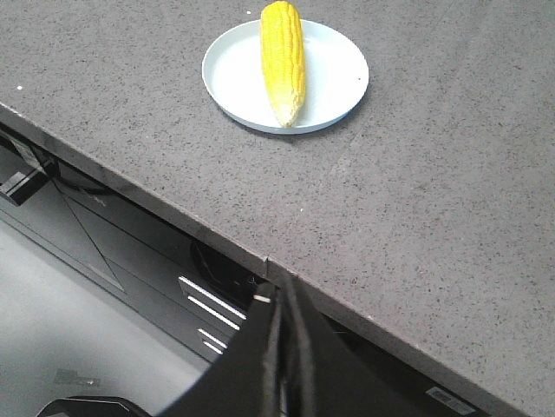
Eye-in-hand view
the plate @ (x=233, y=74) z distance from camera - 0.495 m.
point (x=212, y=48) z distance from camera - 0.493 m.
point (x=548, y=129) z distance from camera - 0.467 m.
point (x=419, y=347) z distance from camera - 0.331 m.
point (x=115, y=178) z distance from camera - 0.422 m.
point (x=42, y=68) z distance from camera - 0.492 m.
